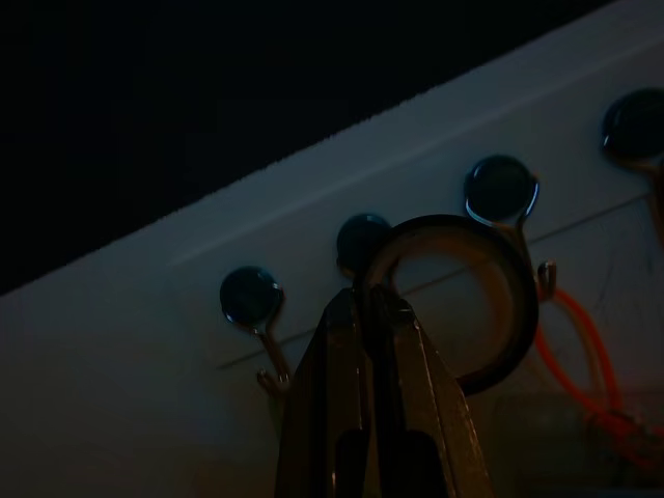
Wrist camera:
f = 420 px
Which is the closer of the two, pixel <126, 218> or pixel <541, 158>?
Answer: pixel <541, 158>
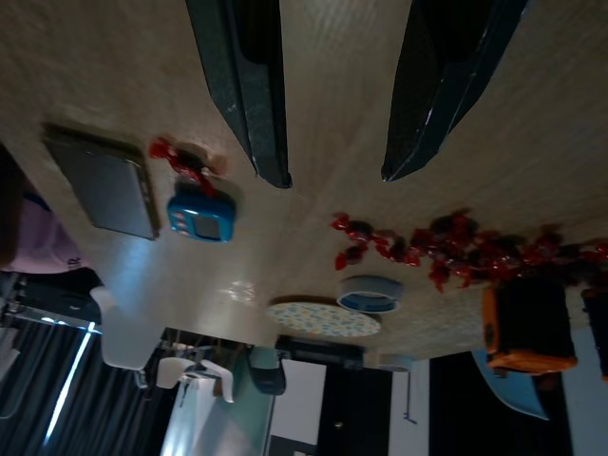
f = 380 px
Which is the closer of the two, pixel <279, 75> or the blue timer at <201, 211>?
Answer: pixel <279, 75>
